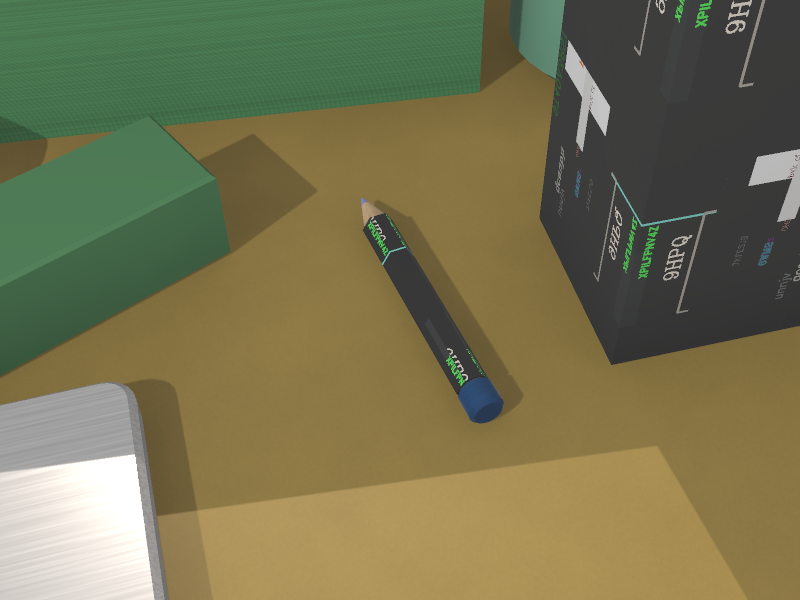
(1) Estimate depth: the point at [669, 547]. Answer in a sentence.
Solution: From where the picture was taken, the point at [669, 547] is about 0.259 m away.
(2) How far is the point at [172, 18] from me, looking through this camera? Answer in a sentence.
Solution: In this image, the depth of the point at [172, 18] is roughly 0.341 m.
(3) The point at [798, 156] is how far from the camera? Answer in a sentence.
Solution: The distance from the camera to the point at [798, 156] is 0.251 m.
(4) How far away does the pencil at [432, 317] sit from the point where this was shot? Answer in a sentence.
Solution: The pencil at [432, 317] appears at a camera distance of 0.297 m.
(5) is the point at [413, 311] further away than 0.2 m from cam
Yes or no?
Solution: Yes
